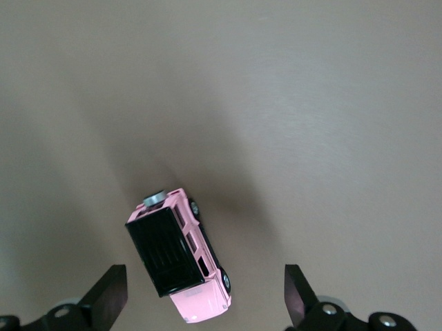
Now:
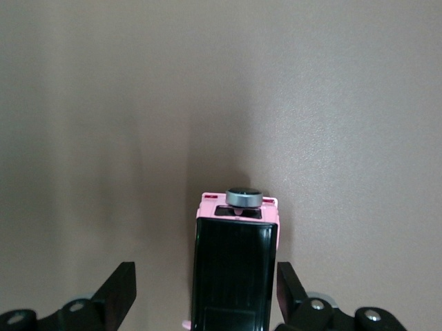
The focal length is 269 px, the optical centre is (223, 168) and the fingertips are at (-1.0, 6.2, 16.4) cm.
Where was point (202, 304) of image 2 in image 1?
[153, 273]
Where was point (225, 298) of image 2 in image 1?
[164, 263]
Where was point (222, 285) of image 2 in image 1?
[158, 256]
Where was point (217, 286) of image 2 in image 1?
[156, 258]
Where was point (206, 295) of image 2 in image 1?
[152, 266]
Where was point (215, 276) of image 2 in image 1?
[152, 253]
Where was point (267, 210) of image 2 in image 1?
[168, 200]
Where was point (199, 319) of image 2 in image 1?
[157, 283]
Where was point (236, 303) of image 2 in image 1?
[171, 263]
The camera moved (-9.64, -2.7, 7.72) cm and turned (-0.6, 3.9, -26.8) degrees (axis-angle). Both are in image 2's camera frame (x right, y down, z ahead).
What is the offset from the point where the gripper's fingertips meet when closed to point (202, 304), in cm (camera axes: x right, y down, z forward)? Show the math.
In image 1: (153, 273)
Lens distortion: small
Corrected for the turn = (153, 273) rotated by (0.6, -3.9, 26.8) degrees = (93, 225)
Disparity in x = 93 - 202 = -109 px
Pixels from centre = 93 - 223 = -130 px
Depth = (focal length * move right - pixels from centre * move ahead) / disparity = (269 * (-9.64) - (-130) * 7.72) / (-109) = (-2593.16 - (-1003.6)) / (-109) = -1589.56 / (-109) = 14.6 cm
Right of the camera = (x - centre x) * depth / focal length = (202 - 223) * 14.6 / 269 = -1.1 cm
Down from the camera = (y - centre y) * depth / focal length = (304 - 168) * 14.6 / 269 = 7.4 cm
From the fingertips = (right, down, depth) - fingertips = (-1.1, 7.4, 14.6) - (-1.0, 6.2, 16.4) = (-0.1, 1.2, -1.8) cm
Between the fingers? maybe
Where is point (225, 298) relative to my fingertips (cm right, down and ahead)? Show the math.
In image 1: (164, 263)
Lens distortion: small
Corrected for the turn = (164, 263) rotated by (0.6, -3.9, 26.8) degrees = (108, 220)
Disparity in x = 108 - 225 = -117 px
Pixels from centre = 108 - 223 = -115 px
Depth = (focal length * move right - pixels from centre * move ahead) / disparity = (269 * (-9.64) - (-115) * 7.72) / (-117) = (-2593.16 - (-887.8)) / (-117) = -1705.36 / (-117) = 14.6 cm
Right of the camera = (x - centre x) * depth / focal length = (225 - 223) * 14.6 / 269 = 0.1 cm
Down from the camera = (y - centre y) * depth / focal length = (298 - 168) * 14.6 / 269 = 7.1 cm
From the fingertips = (right, down, depth) - fingertips = (0.1, 7.1, 14.6) - (-1.0, 6.2, 16.4) = (1.1, 0.9, -1.8) cm
Between the fingers? yes
